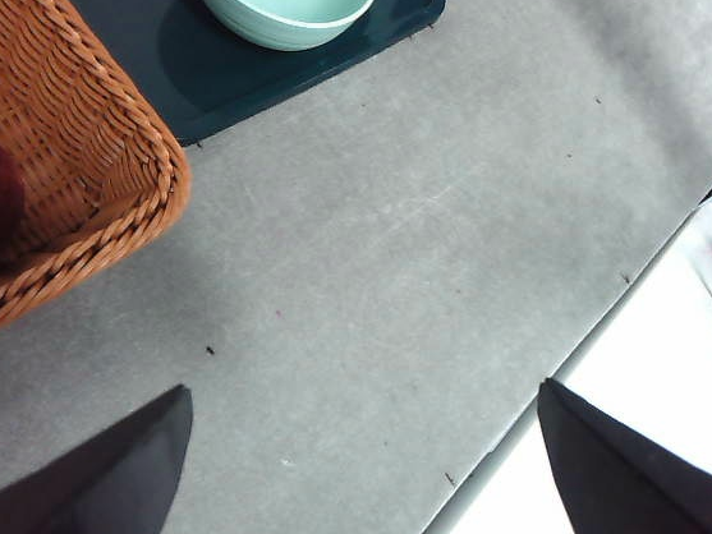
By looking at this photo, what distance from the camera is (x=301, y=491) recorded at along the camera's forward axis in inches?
12.26

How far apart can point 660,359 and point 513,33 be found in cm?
28.7

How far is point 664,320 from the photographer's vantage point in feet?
1.480

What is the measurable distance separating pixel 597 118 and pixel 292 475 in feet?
1.258

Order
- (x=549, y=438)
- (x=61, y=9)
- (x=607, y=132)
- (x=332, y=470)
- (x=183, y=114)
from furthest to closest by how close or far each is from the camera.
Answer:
(x=607, y=132), (x=183, y=114), (x=332, y=470), (x=61, y=9), (x=549, y=438)

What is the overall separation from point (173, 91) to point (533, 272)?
269 millimetres

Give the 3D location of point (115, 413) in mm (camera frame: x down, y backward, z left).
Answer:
(72, -288, 117)

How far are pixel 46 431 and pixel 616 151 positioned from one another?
1.499 feet

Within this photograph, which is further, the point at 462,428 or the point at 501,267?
the point at 501,267

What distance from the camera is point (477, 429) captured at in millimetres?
361

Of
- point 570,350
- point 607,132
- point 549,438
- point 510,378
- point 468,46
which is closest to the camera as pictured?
point 549,438

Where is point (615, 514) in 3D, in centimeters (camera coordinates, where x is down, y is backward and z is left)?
(3.9, -9.1, -4.0)

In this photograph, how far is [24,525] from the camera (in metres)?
0.075

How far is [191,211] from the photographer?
33.2 centimetres

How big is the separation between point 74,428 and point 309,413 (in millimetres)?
116

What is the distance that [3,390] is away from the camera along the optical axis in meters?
0.274

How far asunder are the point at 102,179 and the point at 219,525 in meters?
0.183

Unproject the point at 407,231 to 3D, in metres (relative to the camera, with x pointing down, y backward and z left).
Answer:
(-0.023, -0.384, -0.034)

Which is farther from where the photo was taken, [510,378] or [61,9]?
[510,378]

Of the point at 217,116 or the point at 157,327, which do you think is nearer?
the point at 157,327

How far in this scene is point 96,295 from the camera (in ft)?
0.986

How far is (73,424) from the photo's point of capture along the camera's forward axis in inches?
11.03

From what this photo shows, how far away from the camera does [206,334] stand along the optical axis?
316mm
